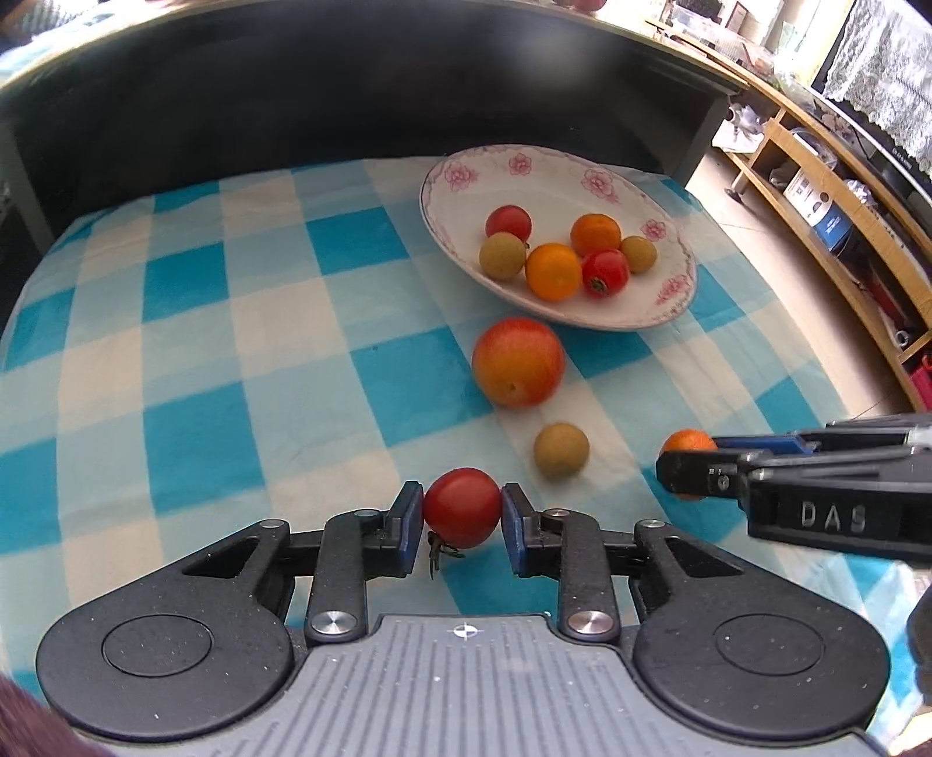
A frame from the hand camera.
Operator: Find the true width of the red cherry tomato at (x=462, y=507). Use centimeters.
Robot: 2.6 centimeters
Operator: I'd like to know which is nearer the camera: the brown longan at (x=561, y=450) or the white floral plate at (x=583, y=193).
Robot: the brown longan
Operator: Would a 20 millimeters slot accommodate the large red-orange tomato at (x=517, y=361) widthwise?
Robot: nope
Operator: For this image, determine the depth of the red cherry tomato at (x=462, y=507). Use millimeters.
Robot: 140 millimeters
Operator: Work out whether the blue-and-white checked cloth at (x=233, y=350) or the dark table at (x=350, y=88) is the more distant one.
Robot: the dark table
